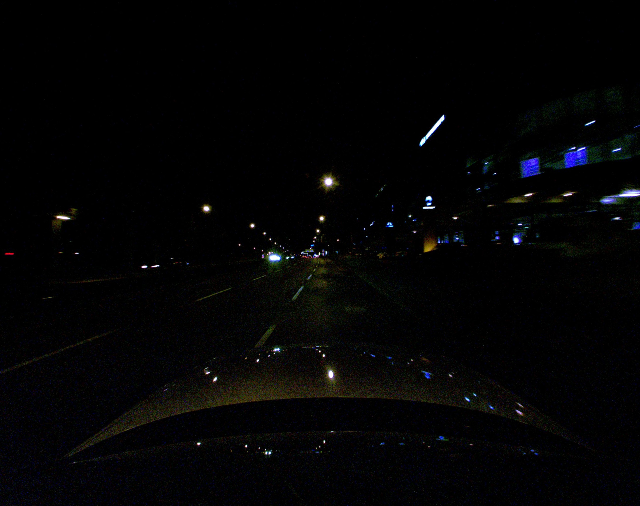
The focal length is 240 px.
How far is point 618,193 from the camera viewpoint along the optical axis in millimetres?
21450

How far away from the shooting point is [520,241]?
11.7 metres

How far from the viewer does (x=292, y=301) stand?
7.62 meters

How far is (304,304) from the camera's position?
23.3 ft

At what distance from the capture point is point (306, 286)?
1109 cm

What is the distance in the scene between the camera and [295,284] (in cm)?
1192

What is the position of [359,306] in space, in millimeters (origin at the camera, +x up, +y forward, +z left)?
(-1525, 6687, -979)

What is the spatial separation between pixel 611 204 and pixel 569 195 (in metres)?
9.84

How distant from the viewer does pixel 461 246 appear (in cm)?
2102

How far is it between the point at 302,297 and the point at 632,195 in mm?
33501

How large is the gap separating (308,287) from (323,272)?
764 cm

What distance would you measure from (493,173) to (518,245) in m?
8.75

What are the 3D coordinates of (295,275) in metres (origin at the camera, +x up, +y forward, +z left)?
(-1.60, 15.98, 1.90)

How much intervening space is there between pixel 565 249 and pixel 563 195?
16814 millimetres

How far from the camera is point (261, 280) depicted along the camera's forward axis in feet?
45.2

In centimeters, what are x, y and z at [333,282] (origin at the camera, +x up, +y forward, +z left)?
(-155, 1210, -45)

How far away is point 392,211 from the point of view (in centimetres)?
2191
